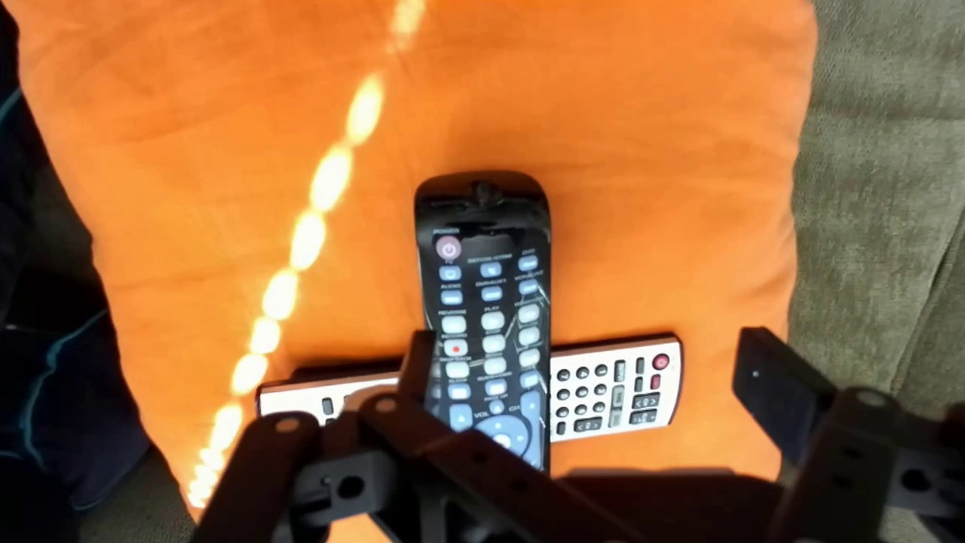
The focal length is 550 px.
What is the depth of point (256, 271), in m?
0.226
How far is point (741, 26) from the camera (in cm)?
21.0
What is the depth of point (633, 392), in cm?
25.7
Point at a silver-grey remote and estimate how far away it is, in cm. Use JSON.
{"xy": [614, 391], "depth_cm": 25.4}
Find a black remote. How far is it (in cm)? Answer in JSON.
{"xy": [485, 226], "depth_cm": 19.0}
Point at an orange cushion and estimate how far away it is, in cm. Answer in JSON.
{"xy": [641, 151], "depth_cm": 21.5}
